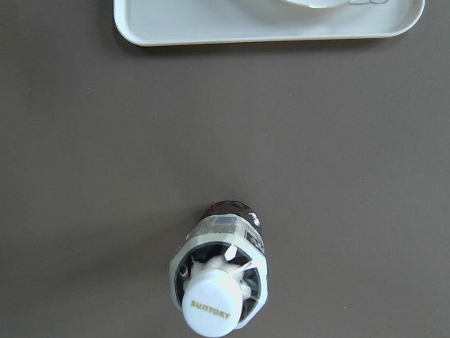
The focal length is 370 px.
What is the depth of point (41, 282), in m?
0.42
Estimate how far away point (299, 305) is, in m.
0.39
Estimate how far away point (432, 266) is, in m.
0.37
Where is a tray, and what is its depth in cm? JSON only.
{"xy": [153, 16], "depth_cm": 39.1}
